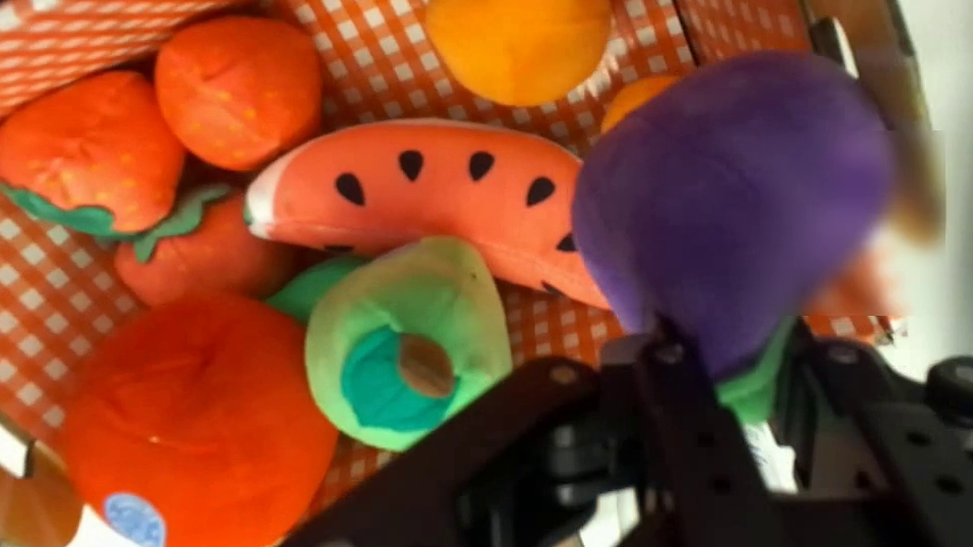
- the purple plush est. width (cm): 6.5
- depth to the purple plush (cm): 13.2
